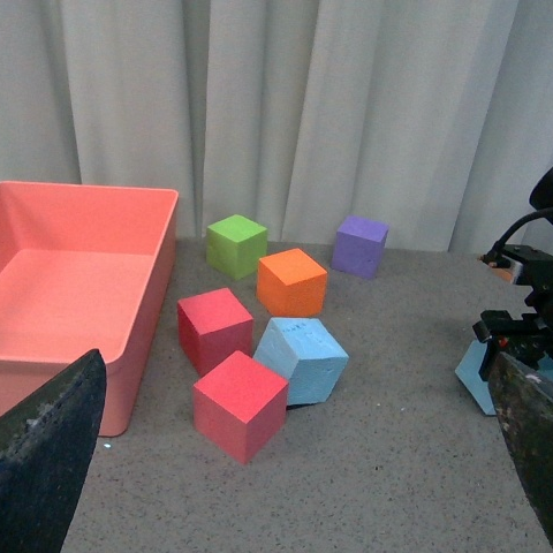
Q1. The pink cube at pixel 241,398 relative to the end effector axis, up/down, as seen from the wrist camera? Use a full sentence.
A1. On the wrist cam picture, the pink cube at pixel 241,398 is away from where the fingers aim, vertically, by 20.1 centimetres down.

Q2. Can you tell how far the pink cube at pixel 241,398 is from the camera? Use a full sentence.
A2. The camera's distance to the pink cube at pixel 241,398 comes out to 37.8 centimetres.

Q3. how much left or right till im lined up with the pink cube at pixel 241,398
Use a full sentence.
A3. Measured left/right from the fingertips, the pink cube at pixel 241,398 sits 1.7 centimetres left.

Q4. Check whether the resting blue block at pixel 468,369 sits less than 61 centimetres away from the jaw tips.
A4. yes

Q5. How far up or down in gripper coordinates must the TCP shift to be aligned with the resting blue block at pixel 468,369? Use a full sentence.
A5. In gripper coordinates, the vertical correction needed to align with the resting blue block at pixel 468,369 is 23.4 centimetres down.

